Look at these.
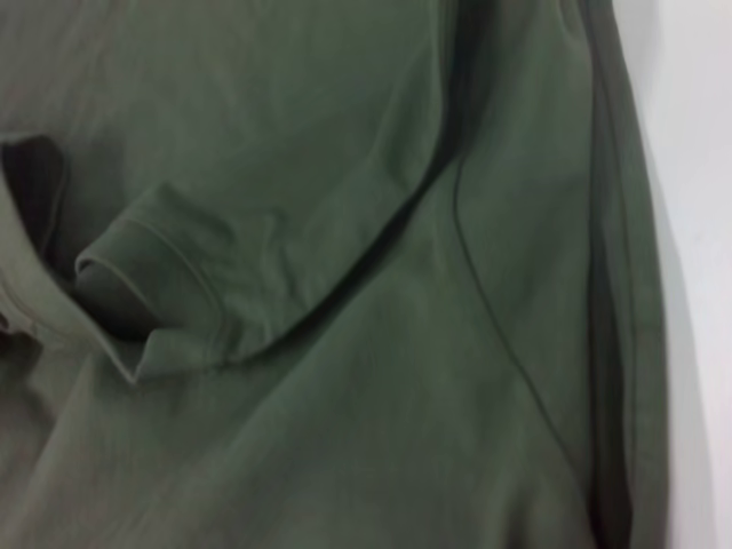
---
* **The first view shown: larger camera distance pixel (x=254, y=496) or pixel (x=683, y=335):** pixel (x=254, y=496)
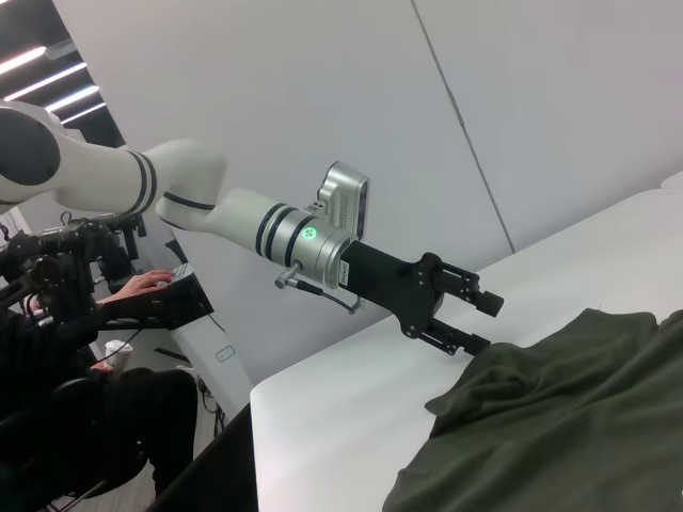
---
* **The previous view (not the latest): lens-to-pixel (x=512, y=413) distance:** 20.3 cm
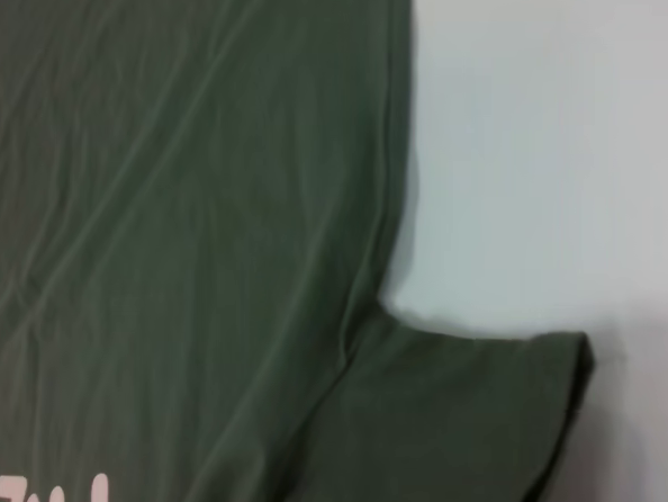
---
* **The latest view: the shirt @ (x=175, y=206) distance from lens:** 36.1 cm
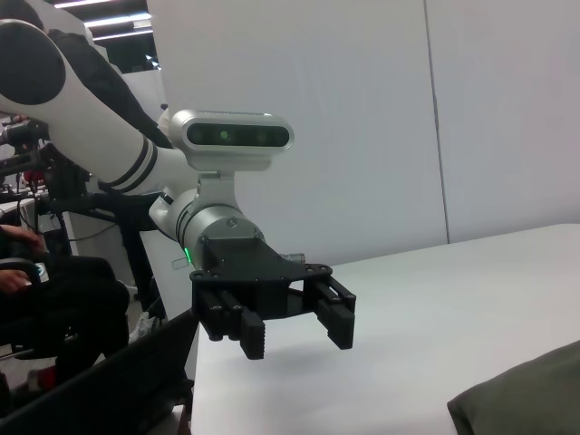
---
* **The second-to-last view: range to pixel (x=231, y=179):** 34.0 cm
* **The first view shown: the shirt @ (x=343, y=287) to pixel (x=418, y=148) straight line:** 5.8 cm
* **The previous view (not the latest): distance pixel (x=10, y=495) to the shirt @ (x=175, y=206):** 18.3 cm
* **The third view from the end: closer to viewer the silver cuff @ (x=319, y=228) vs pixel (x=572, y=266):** the silver cuff @ (x=319, y=228)
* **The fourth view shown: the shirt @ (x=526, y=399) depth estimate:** 38.7 cm
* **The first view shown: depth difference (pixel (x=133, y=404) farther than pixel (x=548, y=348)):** 6.5 cm
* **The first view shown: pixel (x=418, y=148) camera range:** 25.5 cm
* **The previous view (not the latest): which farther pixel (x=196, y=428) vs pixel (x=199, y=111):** pixel (x=199, y=111)
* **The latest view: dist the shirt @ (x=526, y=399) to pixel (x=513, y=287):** 26.8 cm
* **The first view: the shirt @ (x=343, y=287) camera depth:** 24.7 cm
